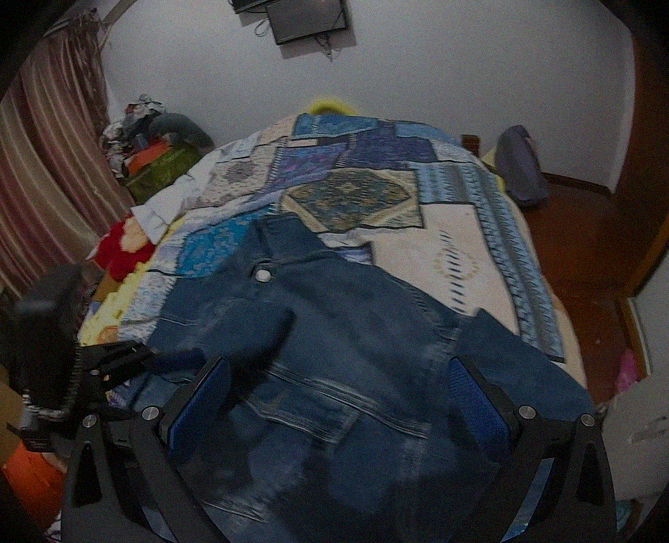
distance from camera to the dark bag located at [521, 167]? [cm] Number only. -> 102.7
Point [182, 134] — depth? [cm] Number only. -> 130.6
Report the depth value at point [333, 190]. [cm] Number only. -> 42.1
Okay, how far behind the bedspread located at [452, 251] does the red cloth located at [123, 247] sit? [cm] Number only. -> 28.1
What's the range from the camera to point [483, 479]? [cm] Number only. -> 12.6
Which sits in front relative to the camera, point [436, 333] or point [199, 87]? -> point [436, 333]
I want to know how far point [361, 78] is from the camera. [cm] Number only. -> 109.6
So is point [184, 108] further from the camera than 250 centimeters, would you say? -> no
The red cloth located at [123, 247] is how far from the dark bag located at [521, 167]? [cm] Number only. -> 178.6
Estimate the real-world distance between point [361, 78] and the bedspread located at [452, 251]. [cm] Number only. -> 136.2
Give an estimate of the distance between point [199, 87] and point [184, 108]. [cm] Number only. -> 21.3
